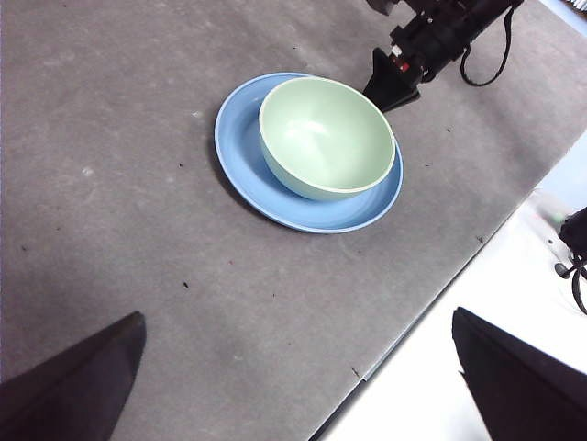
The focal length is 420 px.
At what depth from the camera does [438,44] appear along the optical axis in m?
0.433

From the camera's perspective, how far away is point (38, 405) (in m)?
0.079

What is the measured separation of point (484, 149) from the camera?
0.552 m

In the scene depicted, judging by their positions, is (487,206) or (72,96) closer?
(72,96)

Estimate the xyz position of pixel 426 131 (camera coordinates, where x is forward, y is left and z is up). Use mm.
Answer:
(537, -163, 115)

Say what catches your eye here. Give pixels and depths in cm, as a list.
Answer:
- plate [240,152]: 42.3 cm
- bowl [326,138]: 46.4 cm

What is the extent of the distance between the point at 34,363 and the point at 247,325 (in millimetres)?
150

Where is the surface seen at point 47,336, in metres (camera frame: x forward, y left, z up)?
(0.297, 0.180, -0.082)

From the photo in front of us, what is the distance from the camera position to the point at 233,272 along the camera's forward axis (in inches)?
14.24

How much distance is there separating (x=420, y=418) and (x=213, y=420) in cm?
17.0

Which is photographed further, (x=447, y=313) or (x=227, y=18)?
(x=227, y=18)

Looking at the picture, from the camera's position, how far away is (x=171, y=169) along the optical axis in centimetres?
39.6

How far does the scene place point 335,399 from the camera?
1.097ft

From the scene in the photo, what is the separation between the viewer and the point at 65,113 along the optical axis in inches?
15.51

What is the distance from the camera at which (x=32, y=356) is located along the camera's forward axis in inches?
11.36

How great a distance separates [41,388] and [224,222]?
0.304 m

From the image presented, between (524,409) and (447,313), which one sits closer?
(524,409)
